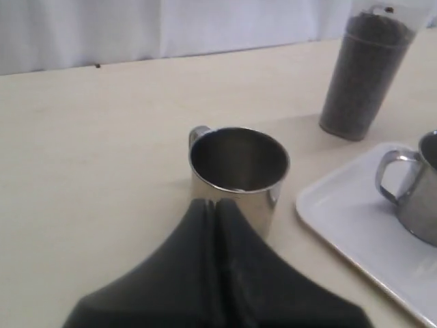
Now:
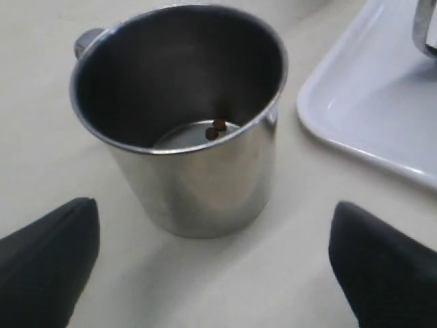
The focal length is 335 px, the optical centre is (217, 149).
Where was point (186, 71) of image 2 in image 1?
[241, 158]
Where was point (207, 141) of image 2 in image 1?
[238, 199]
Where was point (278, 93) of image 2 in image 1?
[279, 181]
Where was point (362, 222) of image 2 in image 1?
on the gripper
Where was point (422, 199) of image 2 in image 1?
[347, 272]
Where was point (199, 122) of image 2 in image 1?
[238, 188]
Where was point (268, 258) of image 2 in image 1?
hidden
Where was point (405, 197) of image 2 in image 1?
[338, 267]
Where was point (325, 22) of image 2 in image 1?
[334, 157]
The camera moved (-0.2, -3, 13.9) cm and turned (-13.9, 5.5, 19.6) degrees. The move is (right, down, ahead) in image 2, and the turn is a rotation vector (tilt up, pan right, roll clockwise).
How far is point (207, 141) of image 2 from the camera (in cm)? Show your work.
Match in image 1: (238, 199)
Lens distortion: small
With the camera's turn undone = (238, 199) rotated by (13.9, -5.5, -19.6) degrees = (208, 114)
Parallax in y = 114 - 141 = -27 px
Pixels from centre = 114 - 149 = -35 px
Depth = (focal length * move down - pixels from centre * move ahead) / parallax = (335 * (-3) - (-35) * 13.9) / (-27) = (-1005 - (-486.5)) / (-27) = -518.5 / (-27) = 19.2 cm
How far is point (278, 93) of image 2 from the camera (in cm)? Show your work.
Match in image 1: (279, 181)
Lens distortion: small
With the camera's turn undone = (279, 181) rotated by (13.9, -5.5, -19.6) degrees = (241, 84)
Parallax in x = 241 - 278 = -37 px
Pixels from centre = 241 - 217 = 24 px
Depth = (focal length * move right - pixels from centre * move ahead) / parallax = (335 * (-0.2) - 24 * 13.9) / (-37) = (-67 - 333.6) / (-37) = -400.6 / (-37) = 10.8 cm
